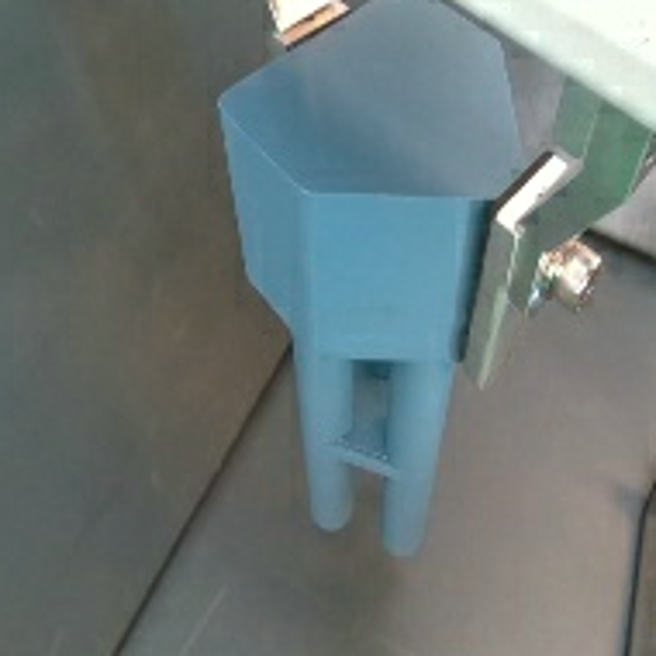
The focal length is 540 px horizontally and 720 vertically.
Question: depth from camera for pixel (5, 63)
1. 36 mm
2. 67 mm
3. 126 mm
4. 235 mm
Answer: 4

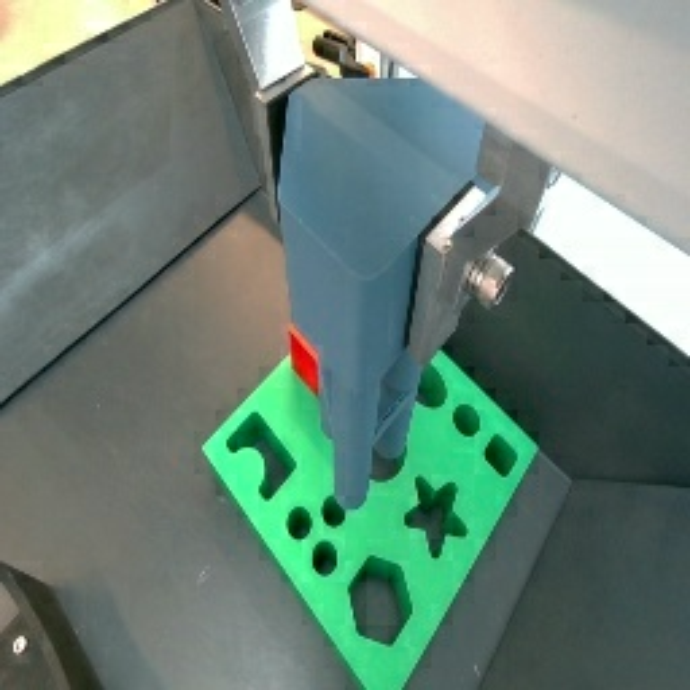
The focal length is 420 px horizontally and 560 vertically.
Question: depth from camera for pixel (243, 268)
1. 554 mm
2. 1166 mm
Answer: 1

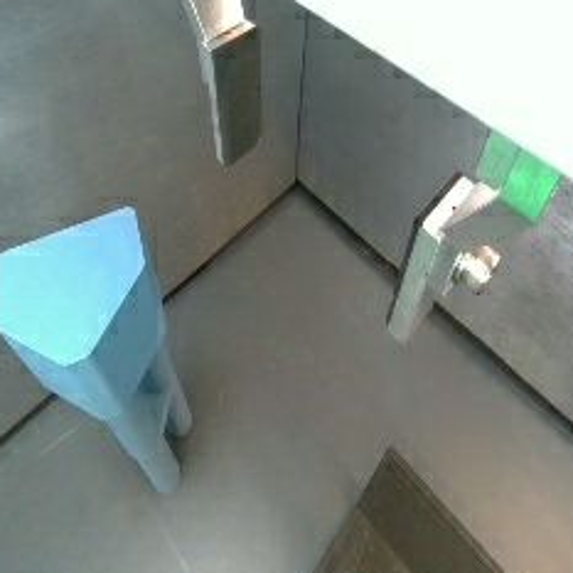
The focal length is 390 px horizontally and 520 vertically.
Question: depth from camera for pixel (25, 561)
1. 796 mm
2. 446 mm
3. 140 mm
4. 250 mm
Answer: 4

